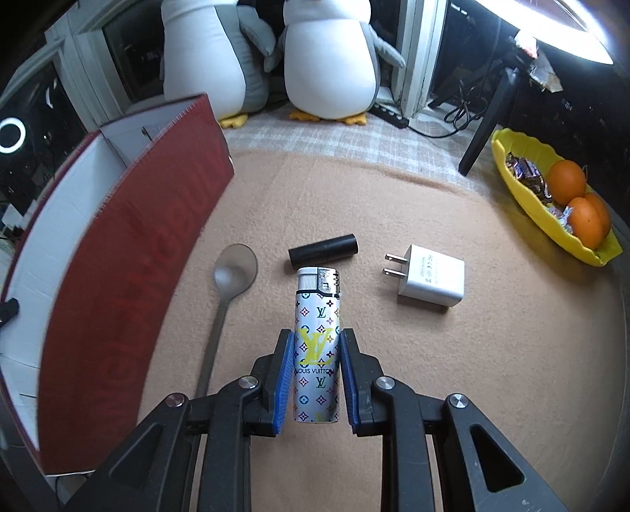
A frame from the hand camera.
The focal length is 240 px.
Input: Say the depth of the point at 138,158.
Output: It's about 4.4 inches away.
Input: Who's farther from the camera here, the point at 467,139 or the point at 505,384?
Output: The point at 467,139.
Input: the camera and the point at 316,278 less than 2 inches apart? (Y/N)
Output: N
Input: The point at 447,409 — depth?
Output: About 2.4 inches.
